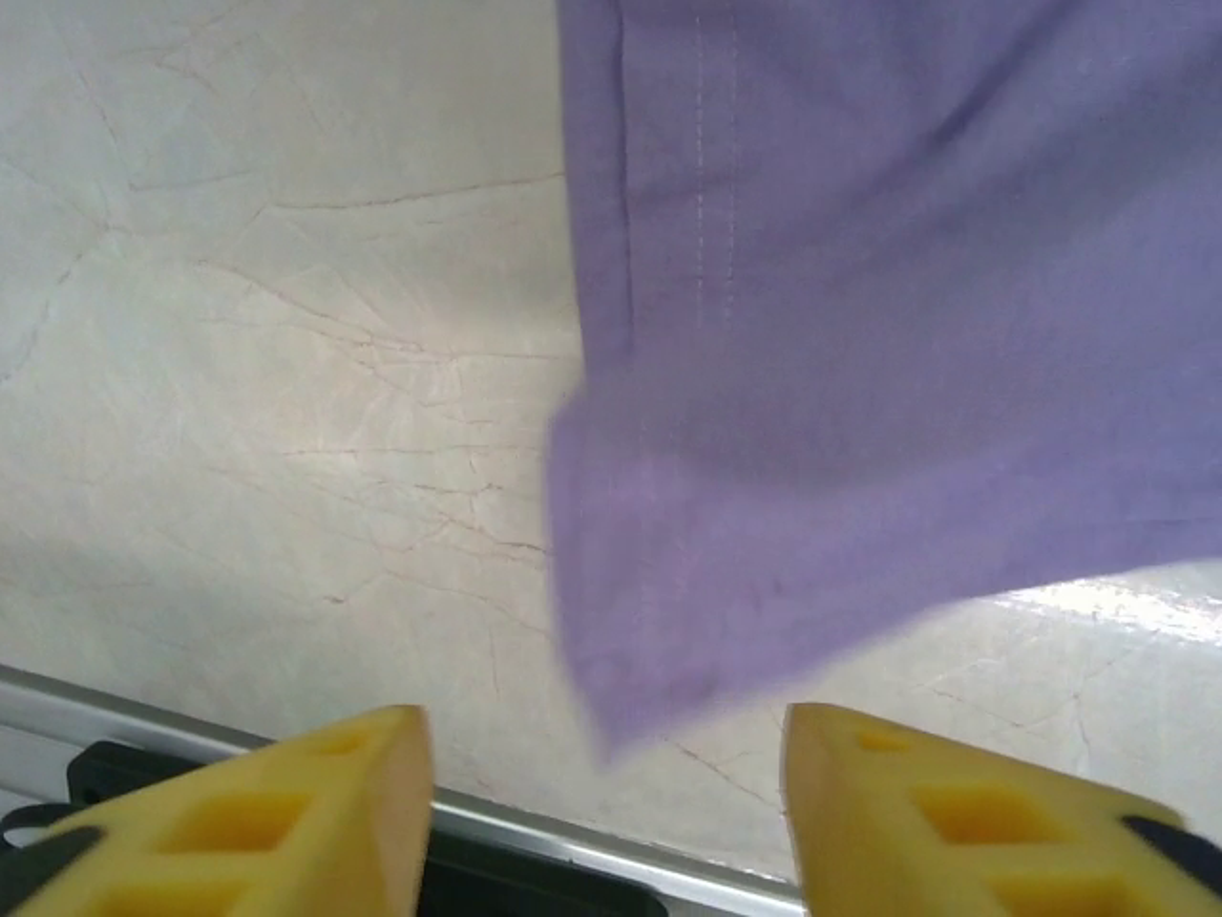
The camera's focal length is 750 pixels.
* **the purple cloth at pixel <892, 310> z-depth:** 6.0 in
